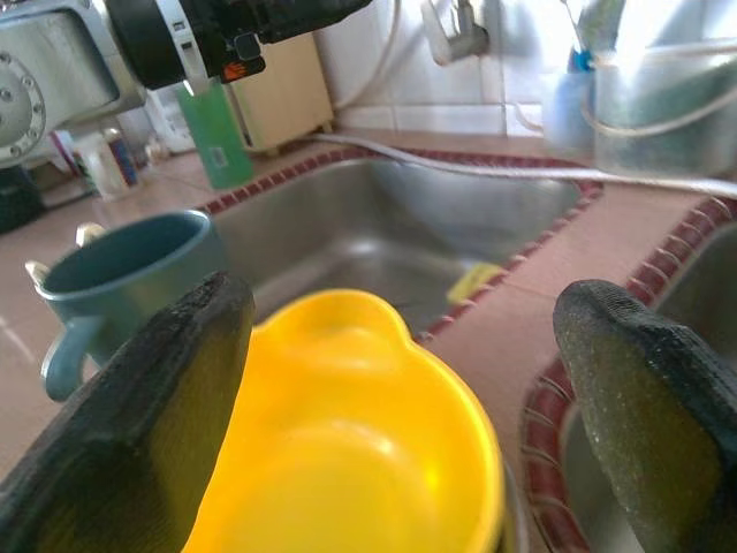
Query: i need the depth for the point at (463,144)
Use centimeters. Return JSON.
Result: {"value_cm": 57.0}
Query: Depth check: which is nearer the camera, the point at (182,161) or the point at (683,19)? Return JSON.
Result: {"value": "point at (683,19)"}
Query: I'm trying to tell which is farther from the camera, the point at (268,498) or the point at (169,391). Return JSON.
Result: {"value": "point at (268,498)"}
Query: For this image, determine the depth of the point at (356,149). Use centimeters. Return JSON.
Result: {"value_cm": 67.1}
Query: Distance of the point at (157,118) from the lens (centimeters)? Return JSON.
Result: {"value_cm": 90.8}
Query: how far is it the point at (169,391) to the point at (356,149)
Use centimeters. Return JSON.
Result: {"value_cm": 64.0}
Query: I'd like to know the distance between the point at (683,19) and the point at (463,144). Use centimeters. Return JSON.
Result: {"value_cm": 24.1}
